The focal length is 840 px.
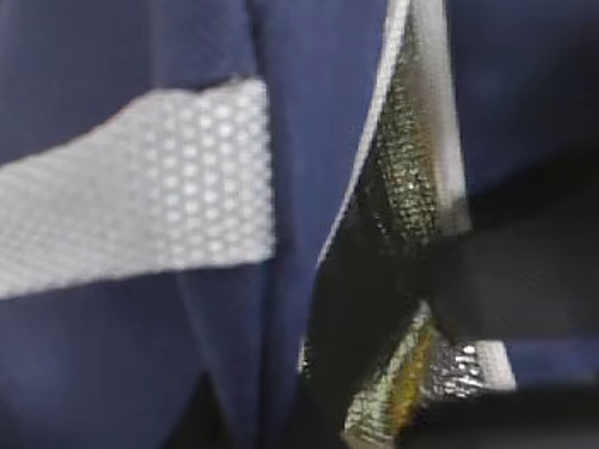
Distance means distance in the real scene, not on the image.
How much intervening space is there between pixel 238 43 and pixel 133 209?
0.077 feet

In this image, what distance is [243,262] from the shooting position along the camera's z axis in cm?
10.2

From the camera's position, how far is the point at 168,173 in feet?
0.325

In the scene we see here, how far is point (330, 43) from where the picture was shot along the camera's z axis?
0.348 feet

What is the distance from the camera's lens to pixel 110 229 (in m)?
0.102

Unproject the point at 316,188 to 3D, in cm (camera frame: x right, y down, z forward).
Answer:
(0.2, -0.4, 10.5)

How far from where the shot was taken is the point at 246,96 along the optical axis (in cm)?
9.9

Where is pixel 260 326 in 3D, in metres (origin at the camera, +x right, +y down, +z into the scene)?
(-0.005, 0.013, 0.103)

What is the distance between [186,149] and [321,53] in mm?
21

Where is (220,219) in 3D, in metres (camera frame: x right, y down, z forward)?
(-0.009, -0.001, 0.099)

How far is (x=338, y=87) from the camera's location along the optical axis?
0.353 feet

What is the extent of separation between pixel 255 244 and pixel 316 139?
16 mm

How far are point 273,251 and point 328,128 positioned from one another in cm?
1.7

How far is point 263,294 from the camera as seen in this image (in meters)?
0.103

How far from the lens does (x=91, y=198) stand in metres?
0.103

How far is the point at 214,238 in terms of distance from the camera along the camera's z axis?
0.326ft
